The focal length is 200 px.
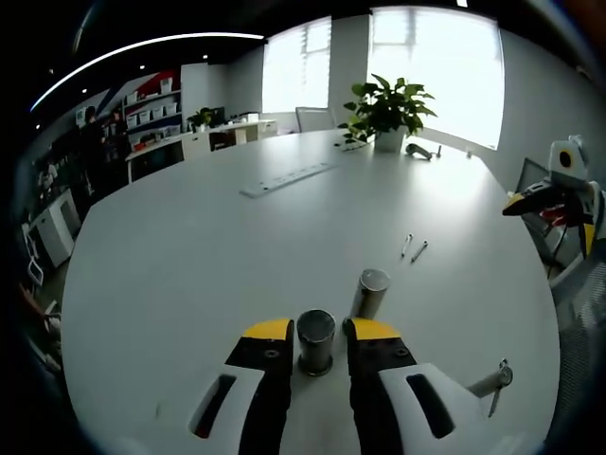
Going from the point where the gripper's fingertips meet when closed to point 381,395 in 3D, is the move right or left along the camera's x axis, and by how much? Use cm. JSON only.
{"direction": "right", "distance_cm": 1.8}

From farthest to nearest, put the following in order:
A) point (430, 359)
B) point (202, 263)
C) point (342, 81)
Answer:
point (342, 81) > point (202, 263) > point (430, 359)

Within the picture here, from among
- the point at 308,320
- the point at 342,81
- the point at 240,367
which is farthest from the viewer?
the point at 342,81

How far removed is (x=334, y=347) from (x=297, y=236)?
0.15m

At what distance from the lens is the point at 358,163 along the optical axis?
57.7 centimetres

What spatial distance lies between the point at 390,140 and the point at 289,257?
75.6 cm

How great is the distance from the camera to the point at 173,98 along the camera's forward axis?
3030 mm

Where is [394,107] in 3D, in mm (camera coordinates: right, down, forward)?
(327, -521, 686)

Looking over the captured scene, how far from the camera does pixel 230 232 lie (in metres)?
0.27

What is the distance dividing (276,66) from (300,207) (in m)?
4.14

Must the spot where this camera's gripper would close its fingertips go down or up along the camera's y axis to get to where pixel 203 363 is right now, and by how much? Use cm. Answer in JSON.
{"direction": "down", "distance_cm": 4.8}

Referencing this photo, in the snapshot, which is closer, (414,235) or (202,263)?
(202,263)

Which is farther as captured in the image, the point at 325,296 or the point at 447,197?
the point at 447,197

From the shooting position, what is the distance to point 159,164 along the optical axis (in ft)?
8.76

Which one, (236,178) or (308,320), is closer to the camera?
(308,320)

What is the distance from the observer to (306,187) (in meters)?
0.40

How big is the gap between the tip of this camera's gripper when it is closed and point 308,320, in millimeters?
26

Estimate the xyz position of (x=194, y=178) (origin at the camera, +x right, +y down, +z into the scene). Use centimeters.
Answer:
(-33.6, -14.4, 46.5)

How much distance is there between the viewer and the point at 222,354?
0.13 metres

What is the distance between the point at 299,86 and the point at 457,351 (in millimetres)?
3800

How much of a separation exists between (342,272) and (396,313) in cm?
7.2

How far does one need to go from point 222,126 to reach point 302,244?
3.26 m

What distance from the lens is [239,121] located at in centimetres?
302.6

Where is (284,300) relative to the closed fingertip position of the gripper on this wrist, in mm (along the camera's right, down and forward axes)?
(-34, 6, 64)

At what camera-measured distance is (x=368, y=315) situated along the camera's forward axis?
129 mm

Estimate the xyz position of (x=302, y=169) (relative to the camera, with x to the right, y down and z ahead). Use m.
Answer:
(-0.037, -0.160, 0.502)

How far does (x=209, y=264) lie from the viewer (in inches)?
8.28
